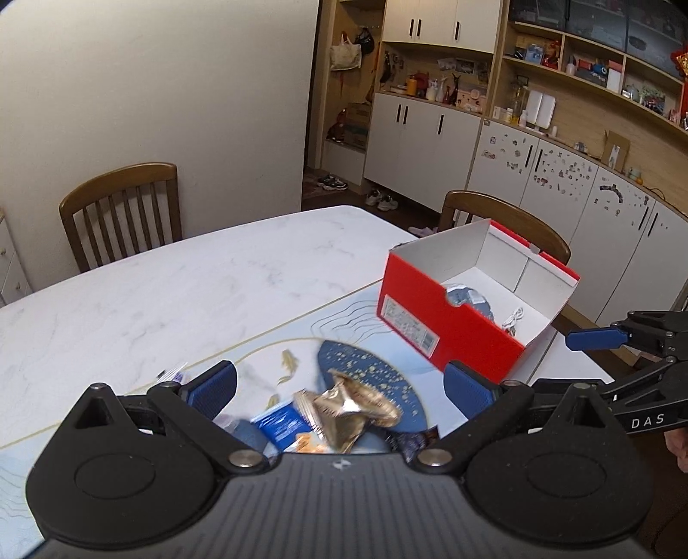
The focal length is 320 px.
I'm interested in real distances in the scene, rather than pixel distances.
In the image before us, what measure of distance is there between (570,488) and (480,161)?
7.357 feet

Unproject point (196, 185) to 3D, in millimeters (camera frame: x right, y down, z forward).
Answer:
(-565, -391, 1119)

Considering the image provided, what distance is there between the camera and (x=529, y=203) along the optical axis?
1.743 metres

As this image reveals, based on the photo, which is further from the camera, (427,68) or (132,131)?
(427,68)

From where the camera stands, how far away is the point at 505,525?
0.123ft

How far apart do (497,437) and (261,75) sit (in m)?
1.335

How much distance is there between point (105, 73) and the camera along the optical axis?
25.34 inches

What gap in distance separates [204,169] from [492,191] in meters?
1.742

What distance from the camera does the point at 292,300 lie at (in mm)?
479

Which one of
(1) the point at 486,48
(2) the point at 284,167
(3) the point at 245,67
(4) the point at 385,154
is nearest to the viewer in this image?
(3) the point at 245,67

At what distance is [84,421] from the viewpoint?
6.5cm

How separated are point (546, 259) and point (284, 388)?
47.2 cm

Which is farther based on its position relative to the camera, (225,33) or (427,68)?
(427,68)

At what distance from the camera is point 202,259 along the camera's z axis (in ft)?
1.763

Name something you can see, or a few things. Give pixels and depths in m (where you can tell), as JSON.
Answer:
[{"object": "white marble table", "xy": [171, 293], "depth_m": 0.455}, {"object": "gold-brown snack packet", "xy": [351, 410], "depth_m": 0.291}, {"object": "white cable", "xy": [514, 318]}]

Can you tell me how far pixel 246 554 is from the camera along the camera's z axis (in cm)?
3.4

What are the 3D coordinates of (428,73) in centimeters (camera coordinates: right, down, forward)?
(74.1, -180.6, 222.8)

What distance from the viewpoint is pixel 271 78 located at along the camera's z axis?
3.502ft
